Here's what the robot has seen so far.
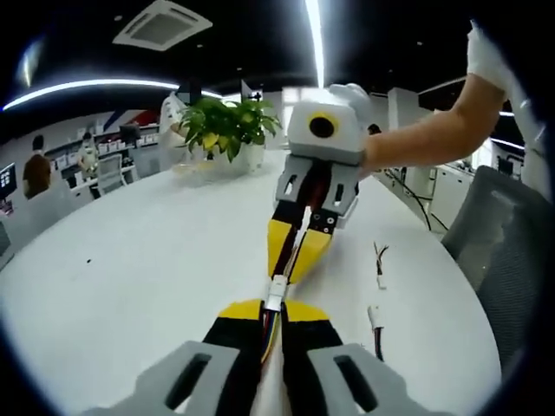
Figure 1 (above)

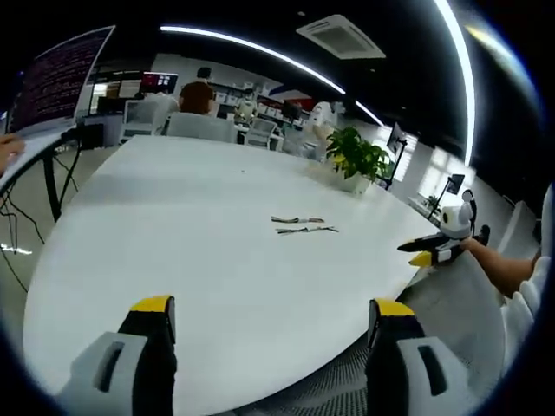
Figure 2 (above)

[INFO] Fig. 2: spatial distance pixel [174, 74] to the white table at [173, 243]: 330.7 cm
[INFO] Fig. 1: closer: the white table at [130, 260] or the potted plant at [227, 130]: The white table
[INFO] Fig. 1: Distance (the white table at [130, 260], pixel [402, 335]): 34.7 cm
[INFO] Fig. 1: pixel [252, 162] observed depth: 63.3 cm
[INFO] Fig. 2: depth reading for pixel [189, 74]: 348.6 cm
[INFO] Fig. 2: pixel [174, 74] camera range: 198.6 cm
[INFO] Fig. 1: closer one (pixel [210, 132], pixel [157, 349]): Pixel [157, 349]
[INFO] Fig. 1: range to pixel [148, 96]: 339.6 cm
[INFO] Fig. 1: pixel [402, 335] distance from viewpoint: 10.5 cm
